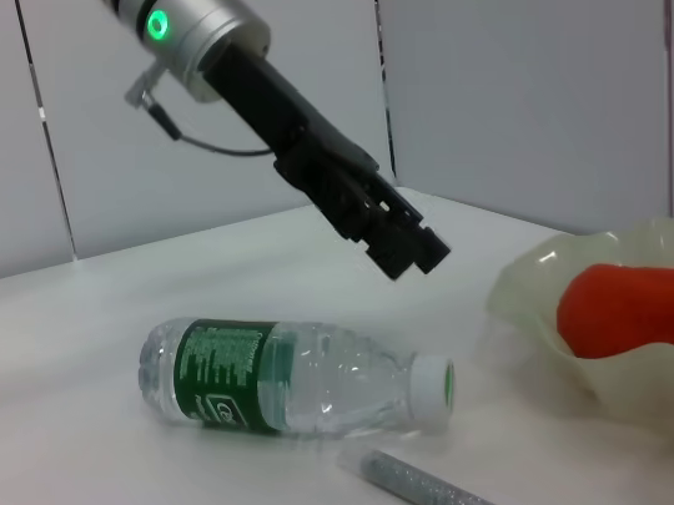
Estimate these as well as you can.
For my lab report, what is the width of the bottle @ column 270, row 378?
(A) 5.8 cm
(B) 11.4 cm
(A)
Can u tell how long the bottle @ column 270, row 378 is
(A) 18.0 cm
(B) 10.2 cm
(A)
